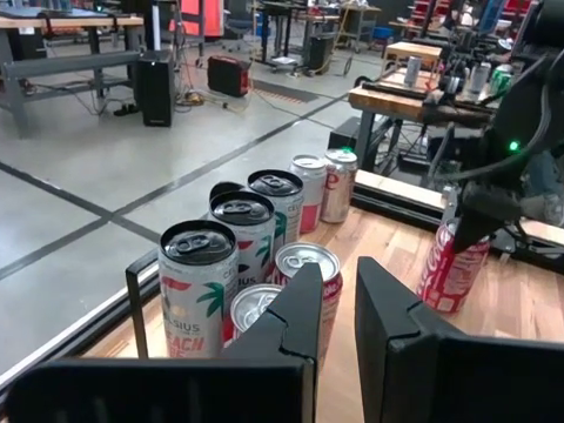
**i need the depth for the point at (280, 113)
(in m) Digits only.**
4.06

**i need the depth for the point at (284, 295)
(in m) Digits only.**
0.08

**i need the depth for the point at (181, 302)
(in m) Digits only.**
0.26

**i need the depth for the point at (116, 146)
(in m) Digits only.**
2.98

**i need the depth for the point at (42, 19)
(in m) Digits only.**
2.72

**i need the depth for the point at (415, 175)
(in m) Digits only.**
2.57

